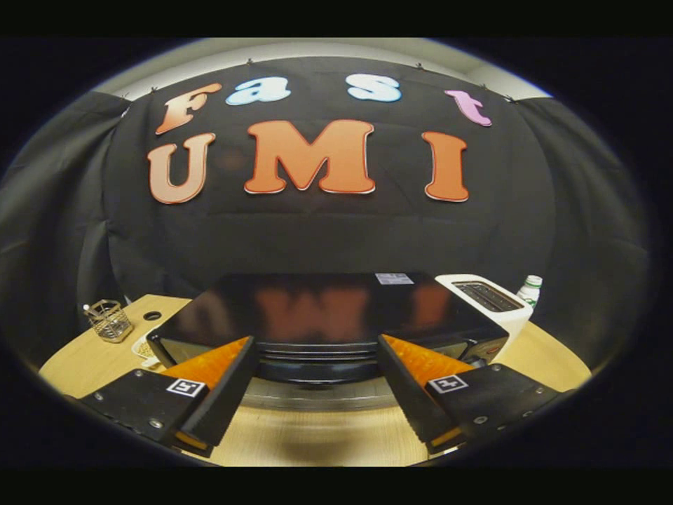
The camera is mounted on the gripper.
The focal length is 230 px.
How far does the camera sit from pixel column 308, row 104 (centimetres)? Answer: 61.0 centimetres
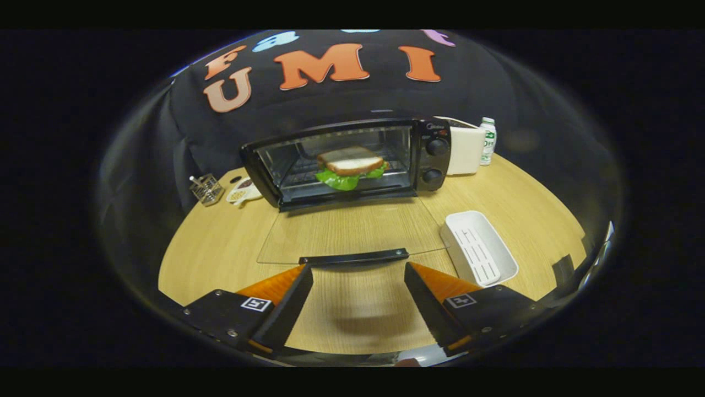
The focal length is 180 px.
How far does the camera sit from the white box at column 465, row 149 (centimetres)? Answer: 35.1 centimetres
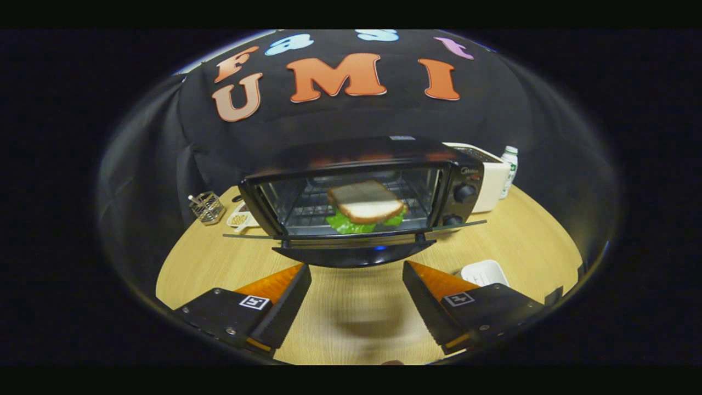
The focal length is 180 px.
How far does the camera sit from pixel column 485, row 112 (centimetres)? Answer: 57.0 centimetres
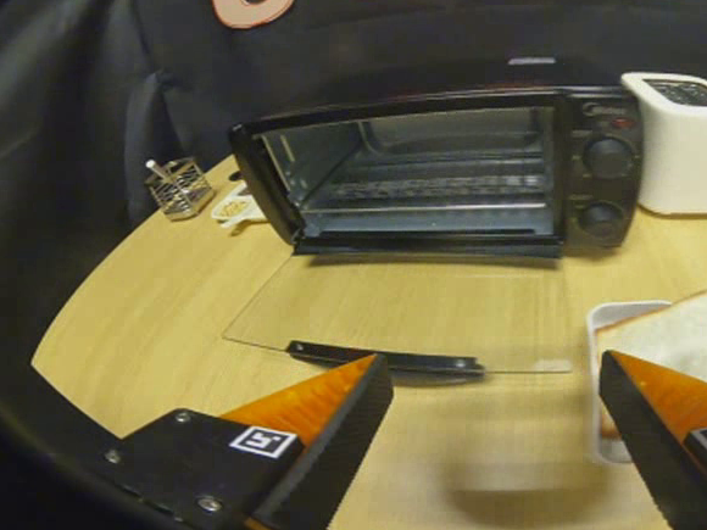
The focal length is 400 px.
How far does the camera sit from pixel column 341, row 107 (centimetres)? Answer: 31.1 centimetres
